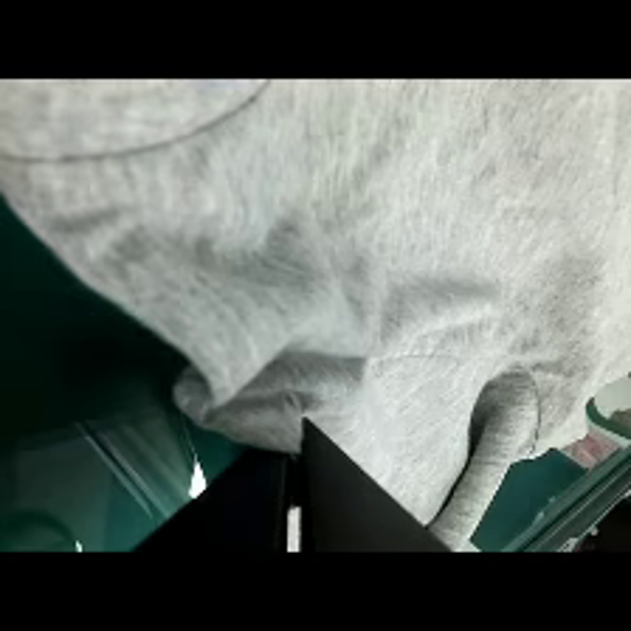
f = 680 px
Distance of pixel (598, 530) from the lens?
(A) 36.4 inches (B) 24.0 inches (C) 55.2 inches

B

